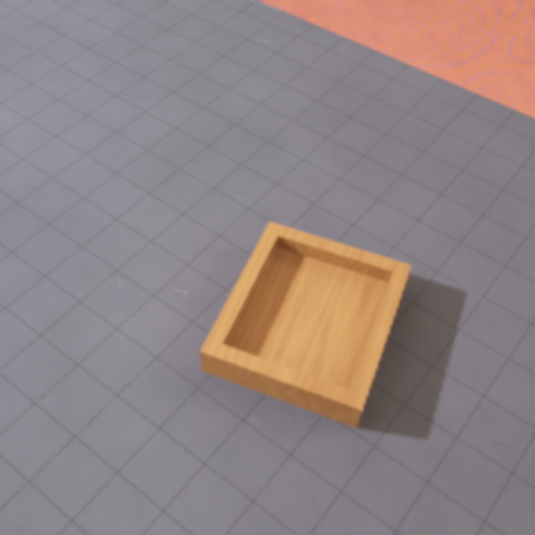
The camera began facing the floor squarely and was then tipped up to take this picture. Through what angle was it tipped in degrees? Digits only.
39

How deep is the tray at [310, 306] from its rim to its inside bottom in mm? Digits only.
8

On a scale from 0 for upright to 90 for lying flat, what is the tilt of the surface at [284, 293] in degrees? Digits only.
90

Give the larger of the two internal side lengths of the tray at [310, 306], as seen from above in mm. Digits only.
63

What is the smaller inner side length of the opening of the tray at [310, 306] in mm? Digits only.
53

